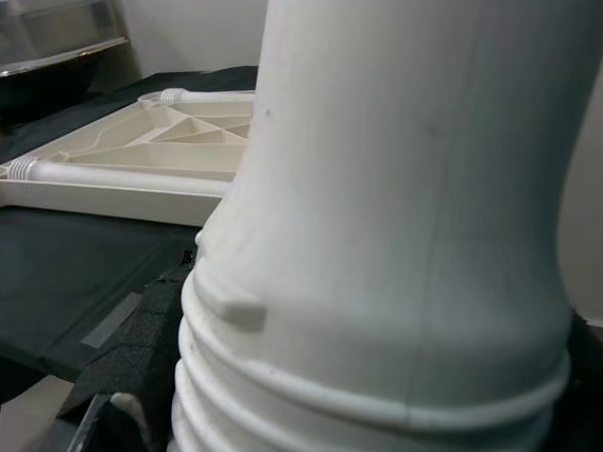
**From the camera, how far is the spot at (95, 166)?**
It's roughly 51.5 centimetres from the lens.

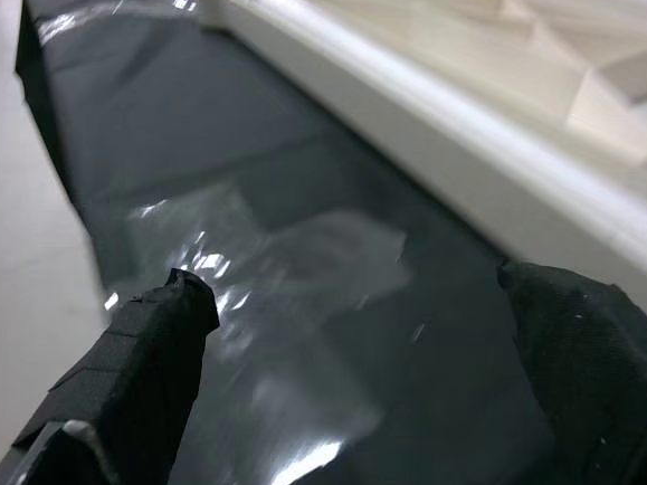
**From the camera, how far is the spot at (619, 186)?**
It's roughly 18.6 centimetres from the lens.

